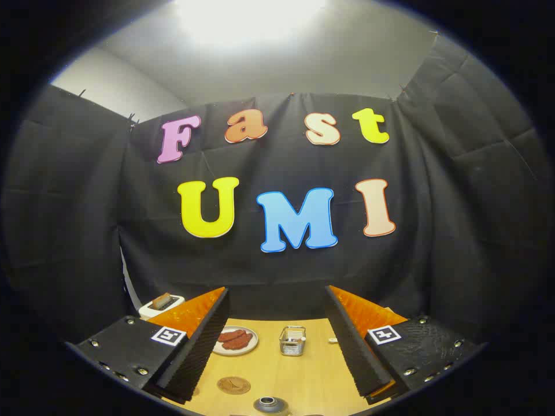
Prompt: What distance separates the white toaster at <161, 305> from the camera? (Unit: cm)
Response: Around 47.5 cm.

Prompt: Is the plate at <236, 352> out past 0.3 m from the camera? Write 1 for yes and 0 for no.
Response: 1

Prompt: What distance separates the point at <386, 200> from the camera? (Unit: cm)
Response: It's roughly 75.5 cm from the lens.

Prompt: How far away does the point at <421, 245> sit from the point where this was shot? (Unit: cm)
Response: Looks like 70.1 cm.

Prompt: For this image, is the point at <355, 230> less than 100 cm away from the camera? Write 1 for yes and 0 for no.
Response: 1

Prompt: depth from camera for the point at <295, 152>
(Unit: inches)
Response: 31.3 in or so.

